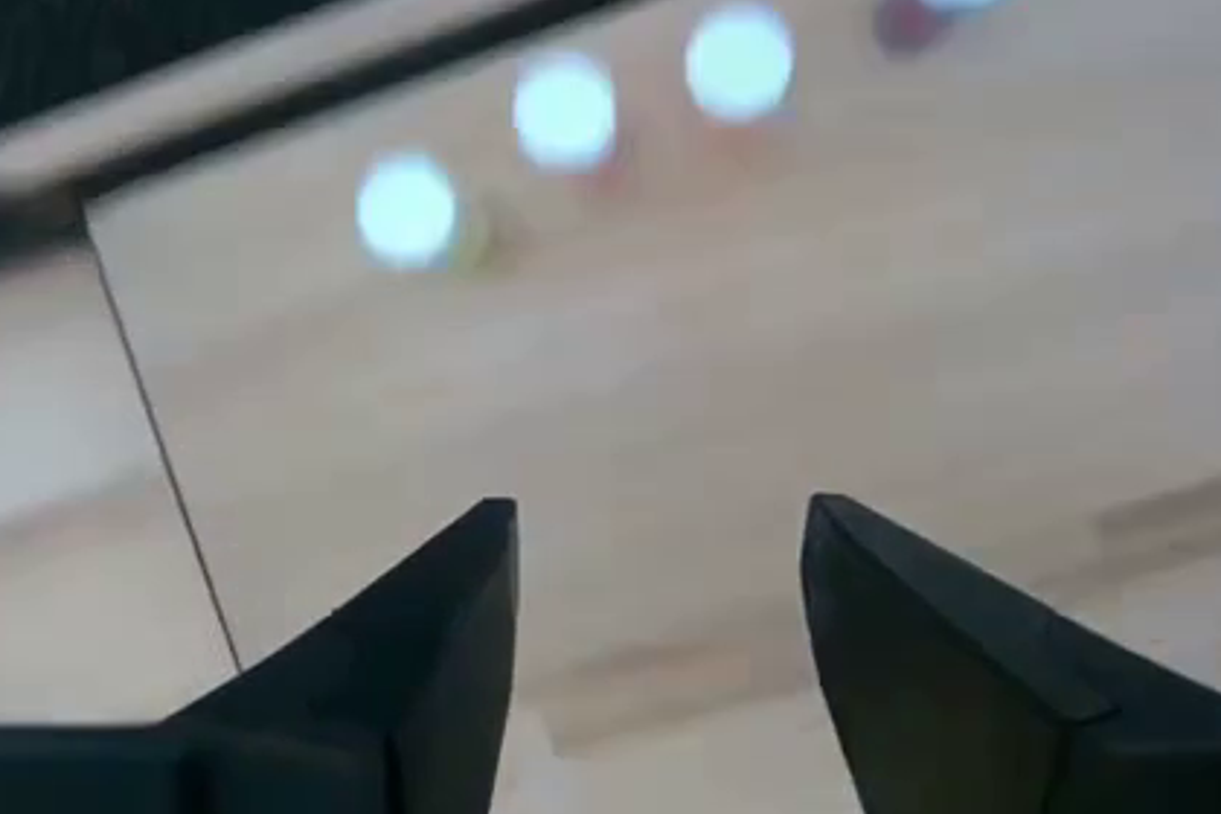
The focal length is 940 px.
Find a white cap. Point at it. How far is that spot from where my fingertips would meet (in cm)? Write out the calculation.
Where the fingertips would meet: at (660, 536), depth ≈ 10.9 cm
White cap: at (742, 53), depth ≈ 23.3 cm
Ahead = object depth - fingertip depth = 23.3 - 10.9 = 12.4 cm
Right of the fingertips ≈ 3.3 cm
Down from the fingertips ≈ -9.9 cm
Total distance = √(ahead² + right² + down²) = √(12.4² + 3.3² + (-9.9)²) = 16.2 cm
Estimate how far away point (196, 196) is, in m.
0.31
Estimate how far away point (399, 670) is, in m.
0.07
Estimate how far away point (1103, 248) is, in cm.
28.8
